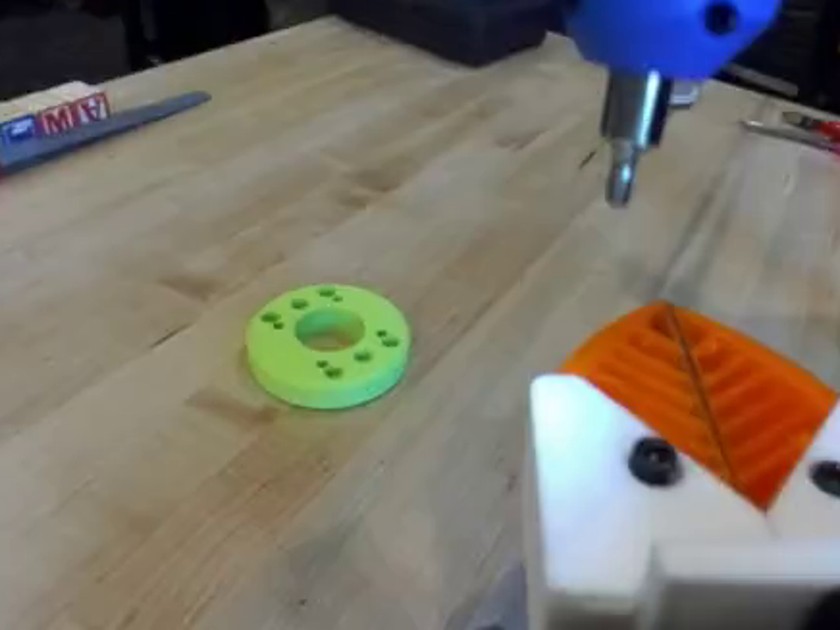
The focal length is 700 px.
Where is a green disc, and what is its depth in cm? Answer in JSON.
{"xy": [326, 332], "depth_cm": 40.8}
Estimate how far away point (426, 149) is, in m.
0.630
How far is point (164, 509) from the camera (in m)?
0.310
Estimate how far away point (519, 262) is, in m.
0.505
